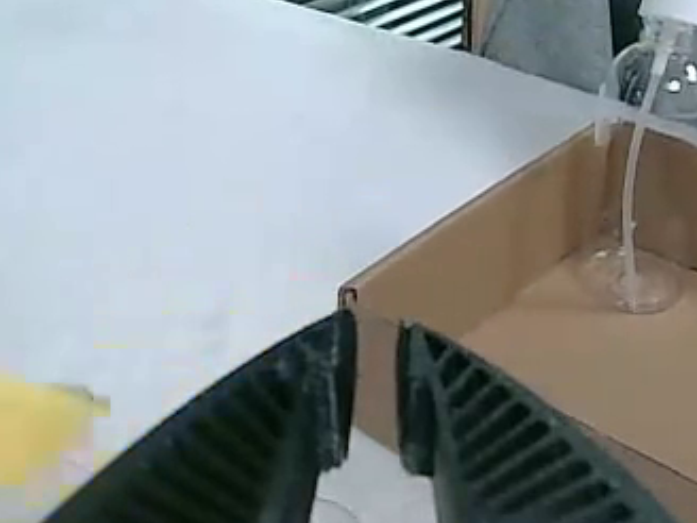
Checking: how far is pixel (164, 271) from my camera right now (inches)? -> Looks like 15 in.
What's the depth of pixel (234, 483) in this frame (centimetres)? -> The camera is 10 cm from pixel (234, 483).
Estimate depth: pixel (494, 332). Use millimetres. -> I'd say 345 mm.
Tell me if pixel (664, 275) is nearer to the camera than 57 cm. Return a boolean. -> True
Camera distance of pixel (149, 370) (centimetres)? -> Roughly 33 cm.
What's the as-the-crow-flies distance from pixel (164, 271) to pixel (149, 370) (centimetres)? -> Somewhere around 6 cm.
